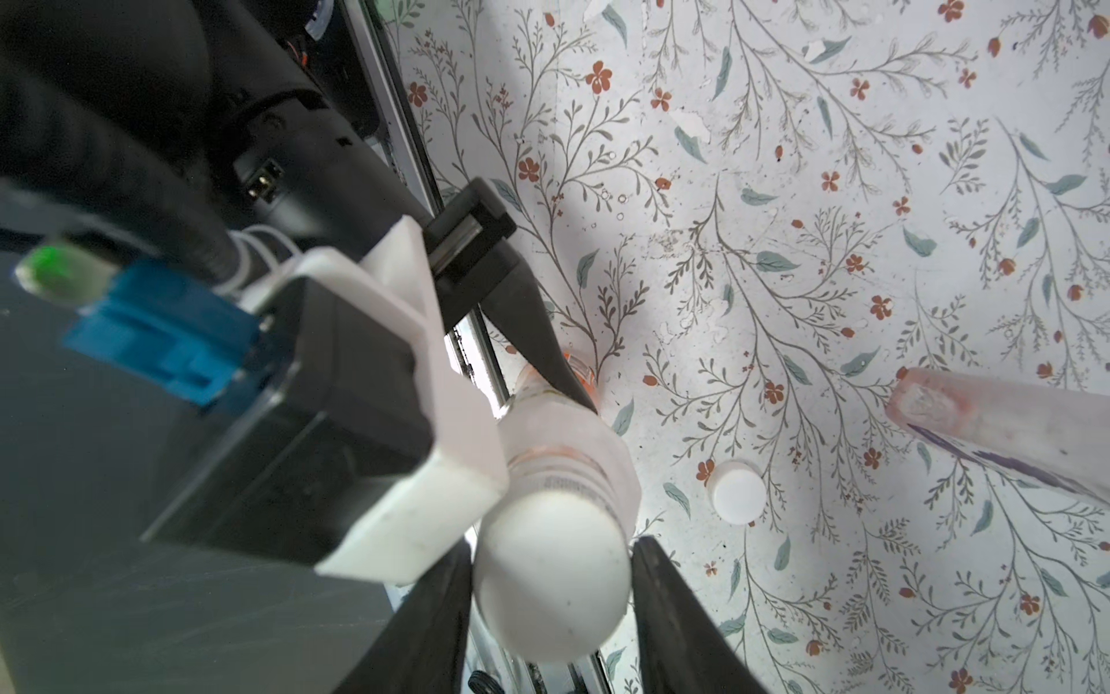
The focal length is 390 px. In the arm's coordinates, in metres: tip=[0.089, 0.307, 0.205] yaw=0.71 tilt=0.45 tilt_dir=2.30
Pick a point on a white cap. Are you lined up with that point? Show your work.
White cap: at (737, 490)
Spot straight below the gripper: (552, 561)
Error right in the picture ≈ 0.132 m
Error up in the picture ≈ -0.052 m (measured in the arm's xy plane; from this camera angle, the point appears above the landing spot)
Picture right, in the arm's axes = (cos(yaw), sin(yaw)) = (cos(0.71), sin(0.71)) = (0.758, 0.652)
Picture up, in the arm's axes = (-sin(yaw), cos(yaw)) = (-0.652, 0.758)
Move = error right × picture right + error up × picture up = 0.132 × (0.758, 0.652) + (-0.052) × (-0.652, 0.758) = (0.134, 0.047) m
New position = tip + move = (0.089, 0.307) + (0.134, 0.047) = (0.223, 0.354) m
Distance to move = √(0.134² + 0.047²) = 0.142 m
Lined up (within 0.02 m)? 0.142 ≥ 0.02, so no
